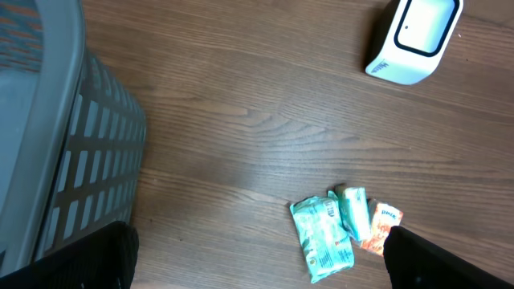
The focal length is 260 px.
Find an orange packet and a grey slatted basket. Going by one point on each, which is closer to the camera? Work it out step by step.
Orange packet: at (386, 216), depth ≈ 39.5 cm
Grey slatted basket: at (72, 148), depth ≈ 16.4 cm
Comparison: 16.4 < 39.5
Closer: grey slatted basket
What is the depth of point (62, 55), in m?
0.122
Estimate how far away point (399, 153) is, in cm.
43.2
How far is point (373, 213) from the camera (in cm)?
39.6
